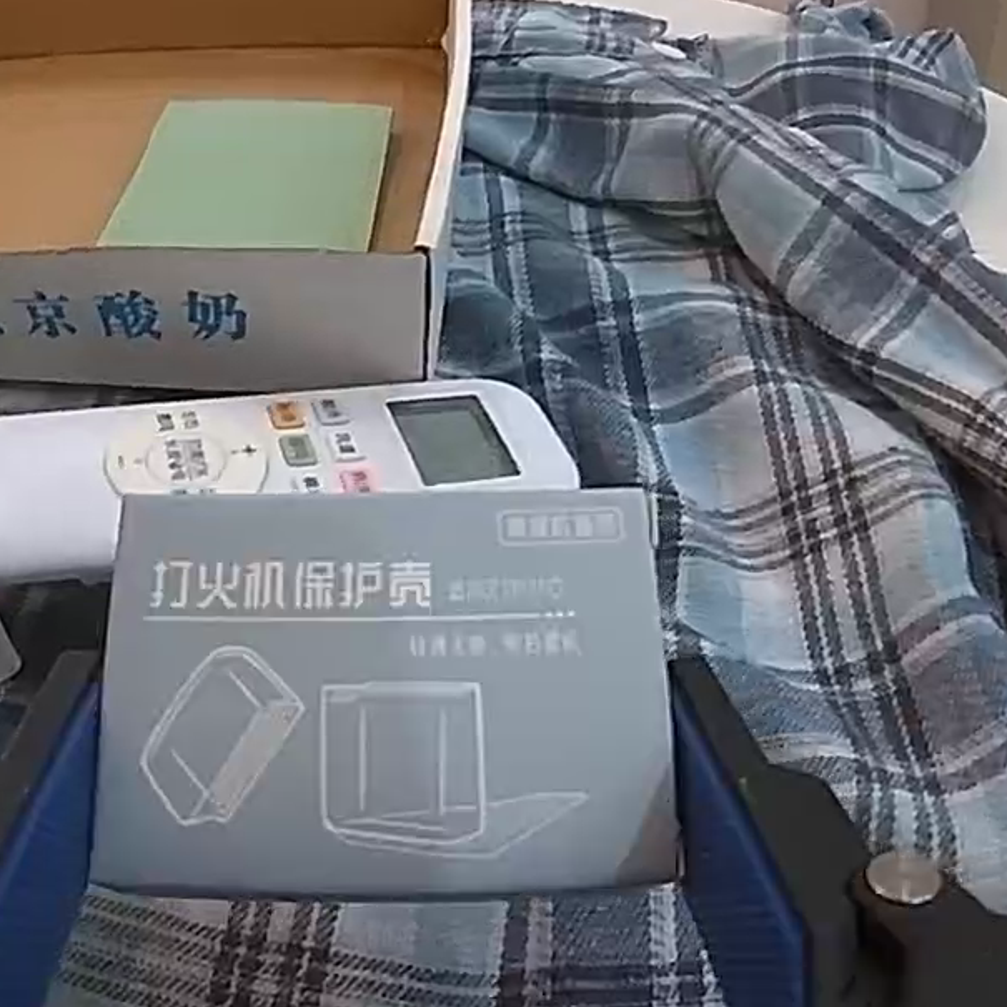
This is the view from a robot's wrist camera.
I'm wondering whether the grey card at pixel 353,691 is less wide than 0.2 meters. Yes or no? Yes
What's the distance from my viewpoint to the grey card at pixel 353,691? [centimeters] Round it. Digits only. 11
